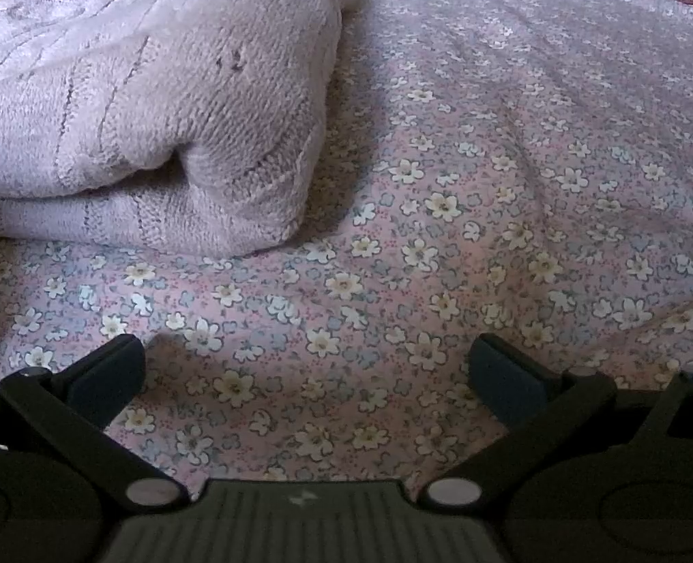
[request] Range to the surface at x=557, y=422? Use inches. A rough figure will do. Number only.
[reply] 3
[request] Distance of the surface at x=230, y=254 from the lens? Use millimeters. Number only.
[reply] 168
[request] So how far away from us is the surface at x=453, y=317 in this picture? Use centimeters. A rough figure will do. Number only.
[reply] 15
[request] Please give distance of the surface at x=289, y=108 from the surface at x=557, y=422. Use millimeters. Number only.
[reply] 113
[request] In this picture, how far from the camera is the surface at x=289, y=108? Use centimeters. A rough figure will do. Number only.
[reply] 14
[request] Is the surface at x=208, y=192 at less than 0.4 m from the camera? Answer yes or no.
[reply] Yes
